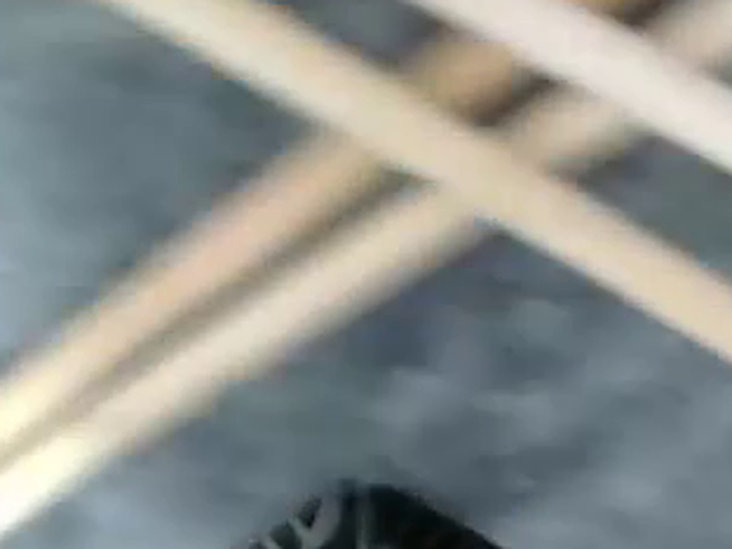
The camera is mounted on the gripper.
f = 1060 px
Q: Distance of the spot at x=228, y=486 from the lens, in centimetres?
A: 11.8
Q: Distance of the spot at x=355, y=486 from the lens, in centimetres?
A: 11.7
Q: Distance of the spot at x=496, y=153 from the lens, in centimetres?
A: 9.7
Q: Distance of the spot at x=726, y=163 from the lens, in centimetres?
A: 9.5
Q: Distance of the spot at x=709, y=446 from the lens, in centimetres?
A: 11.0
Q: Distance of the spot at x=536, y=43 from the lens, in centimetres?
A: 9.3
